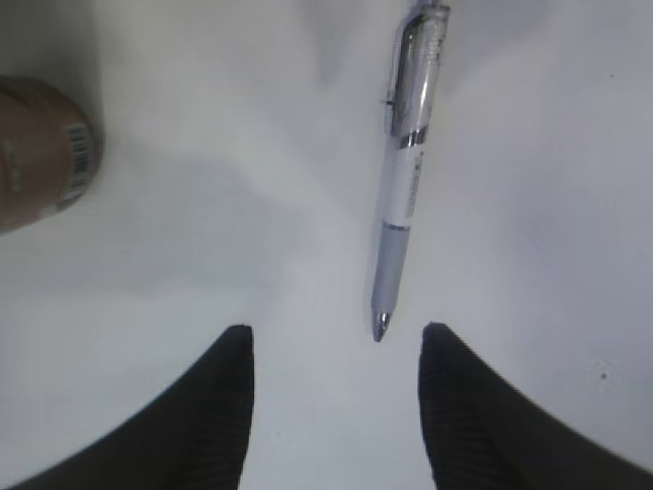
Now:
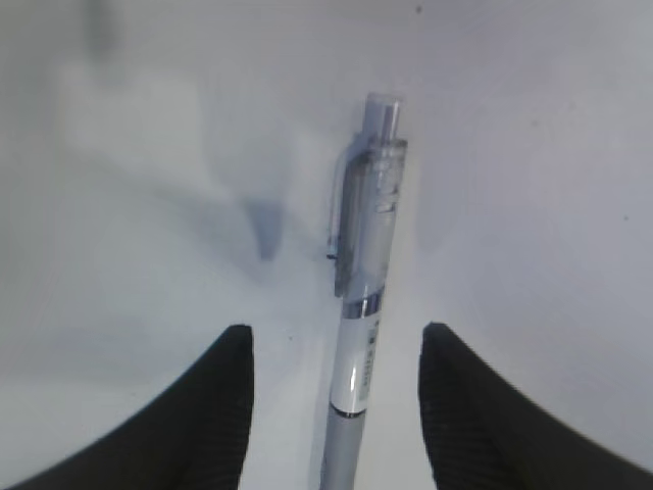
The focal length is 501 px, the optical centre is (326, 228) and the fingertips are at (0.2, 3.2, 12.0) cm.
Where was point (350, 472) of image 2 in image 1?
[396, 276]
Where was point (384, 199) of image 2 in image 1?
[431, 49]
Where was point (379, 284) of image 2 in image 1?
[424, 121]
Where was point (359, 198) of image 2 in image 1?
[413, 50]
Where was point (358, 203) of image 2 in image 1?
[412, 54]
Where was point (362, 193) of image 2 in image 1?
[416, 46]
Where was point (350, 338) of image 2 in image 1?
[400, 164]
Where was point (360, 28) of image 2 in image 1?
out of view
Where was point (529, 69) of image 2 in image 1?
out of view
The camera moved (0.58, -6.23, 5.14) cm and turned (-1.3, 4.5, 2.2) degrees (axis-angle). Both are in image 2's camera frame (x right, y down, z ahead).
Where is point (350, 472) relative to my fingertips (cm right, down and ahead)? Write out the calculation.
Same point in image 1: (396, 276)
Lens distortion: small
Without the rotation = (396, 276) rotated by (1.3, -4.5, -2.2) degrees = (358, 262)
Parallax in y = 262 − 472 = -210 px
Pixels from centre = 262 − 228 = 34 px
Depth = (focal length × move down − pixels from centre × move ahead) ÷ parallax = (501 × (-6.23) − 34 × 5.14) ÷ (-210) = (-3121.23 − 174.76) ÷ (-210) = -3295.99 ÷ (-210) = 15.7 cm
Right of the camera = (x − centre x) × depth ÷ focal length = (350 − 326) × 15.7 ÷ 501 = 0.8 cm
Down from the camera = (y − centre y) × depth ÷ focal length = (472 − 228) × 15.7 ÷ 501 = 7.6 cm
From the fingertips = (right, down, depth) − fingertips = (0.8, 7.6, 15.7) − (0.2, 3.2, 12.0) = (0.6, 4.4, 3.7) cm
Between the fingers? no
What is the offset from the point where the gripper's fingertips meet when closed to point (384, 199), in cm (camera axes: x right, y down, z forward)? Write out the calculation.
Same point in image 1: (431, 49)
Lens distortion: small
Without the rotation = (431, 49) rotated by (1.3, -4.5, -2.2) degrees = (384, 35)
Parallax in y = 35 − 199 = -164 px
Pixels from centre = 35 − 228 = -193 px
Depth = (focal length × move down − pixels from centre × move ahead) ÷ parallax = (501 × (-6.23) − (-193) × 5.14) ÷ (-164) = (-3121.23 − (-992.02)) ÷ (-164) = -2129.21 ÷ (-164) = 13.0 cm
Right of the camera = (x − centre x) × depth ÷ focal length = (384 − 326) × 13.0 ÷ 501 = 1.5 cm
Down from the camera = (y − centre y) × depth ÷ focal length = (199 − 228) × 13.0 ÷ 501 = -0.8 cm
From the fingertips = (right, down, depth) − fingertips = (1.5, -0.8, 13.0) − (0.2, 3.2, 12.0) = (1.3, -4.0, 1.0) cm
Between the fingers? no
